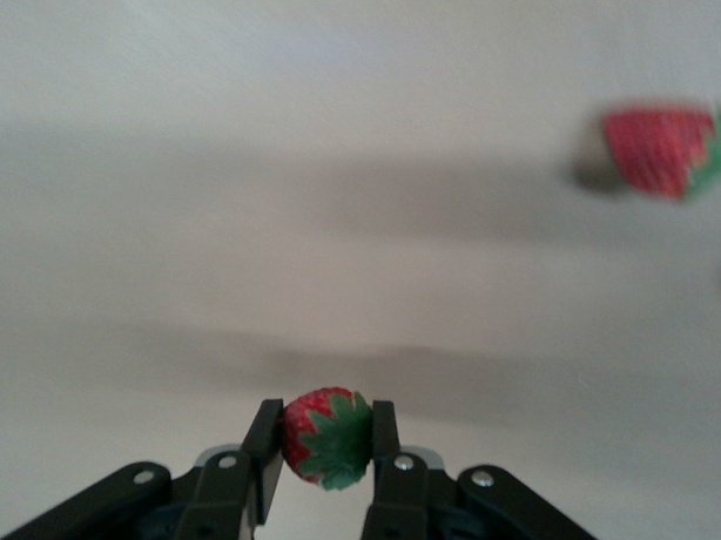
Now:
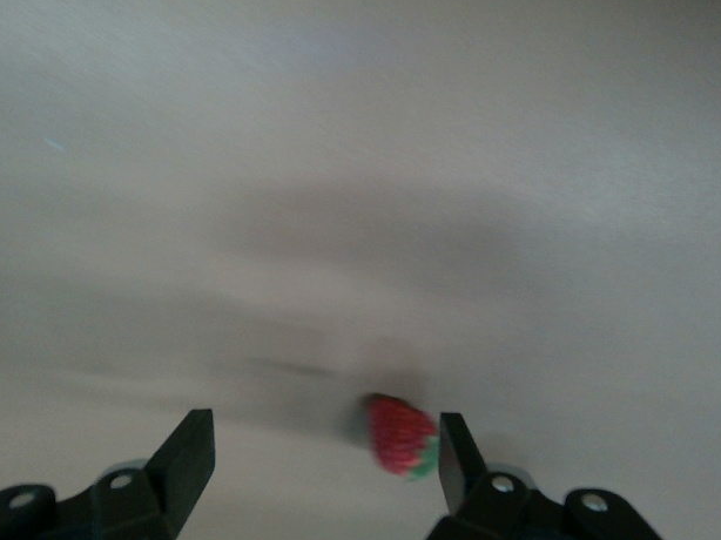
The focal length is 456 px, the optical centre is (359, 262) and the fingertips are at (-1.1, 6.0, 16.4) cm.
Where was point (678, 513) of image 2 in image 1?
out of view
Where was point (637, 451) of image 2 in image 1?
out of view
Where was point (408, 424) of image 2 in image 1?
[670, 124]
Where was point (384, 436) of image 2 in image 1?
[636, 153]
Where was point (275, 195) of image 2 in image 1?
out of view
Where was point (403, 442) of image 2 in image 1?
[669, 145]
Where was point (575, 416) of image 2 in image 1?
out of view
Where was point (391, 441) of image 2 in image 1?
[650, 154]
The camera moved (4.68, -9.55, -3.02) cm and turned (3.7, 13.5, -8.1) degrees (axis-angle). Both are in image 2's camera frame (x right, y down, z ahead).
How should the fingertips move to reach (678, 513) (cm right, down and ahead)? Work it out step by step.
Same point in image 1: out of view, so can't triangulate
Depth ≈ 26.6 cm
Right of the camera ≈ 18.8 cm
Down from the camera ≈ 14.8 cm
From the fingertips = (right, down, depth) - fingertips = (18.8, 14.8, 26.6) - (-1.1, 6.0, 16.4) = (19.9, 8.8, 10.2) cm
Between the fingers? no
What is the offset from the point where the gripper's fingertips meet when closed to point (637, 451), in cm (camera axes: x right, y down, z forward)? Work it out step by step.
Same point in image 1: out of view, so can't triangulate
Depth ≈ 25.0 cm
Right of the camera ≈ 15.4 cm
Down from the camera ≈ 10.5 cm
From the fingertips = (right, down, depth) - fingertips = (15.4, 10.5, 25.0) - (-1.1, 6.0, 16.4) = (16.5, 4.5, 8.6) cm
Between the fingers? no
